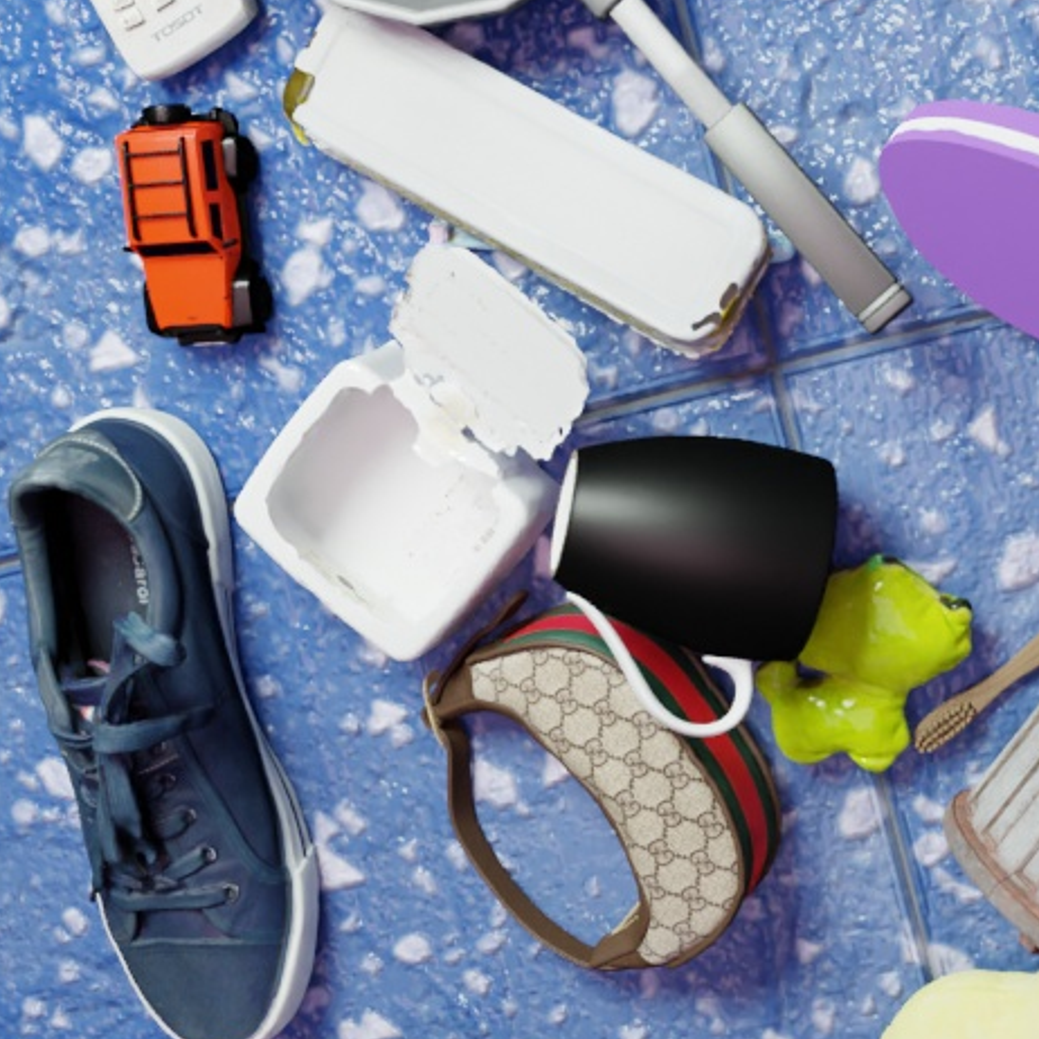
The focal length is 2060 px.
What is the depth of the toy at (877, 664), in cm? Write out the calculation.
Opposite edges: (919, 573), (792, 761)
Real size across the view ≈ 9.3 cm
Size in the image = √((919 − 792)² + (761 − 573)²) = 227 px
Depth = focal length × real size / size in the image = 2060 × 9.3 / 227 = 84.4 cm
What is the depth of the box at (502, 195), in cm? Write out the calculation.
Opposite edges: (299, 56), (745, 297)
Real size across the view ≈ 20.3 cm
Size in the image = √((745 − 299)² + (297 − 56)²) = 507 px
Depth = focal length × real size / size in the image = 2060 × 20.3 / 507 = 82.5 cm
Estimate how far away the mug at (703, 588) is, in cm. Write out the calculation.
Opposite edges: (692, 435), (692, 738)
Real size across the view ≈ 11.9 cm
Size in the image = 738 − 435 = 303 px
Depth = focal length × real size / size in the image = 2060 × 11.9 / 303 = 80.9 cm
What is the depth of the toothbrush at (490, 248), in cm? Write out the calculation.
Opposite edges: (426, 237), (765, 244)
Real size across the view ≈ 13.8 cm
Size in the image = √((765 − 426)² + (244 − 237)²) = 339 px
Depth = focal length × real size / size in the image = 2060 × 13.8 / 339 = 83.9 cm
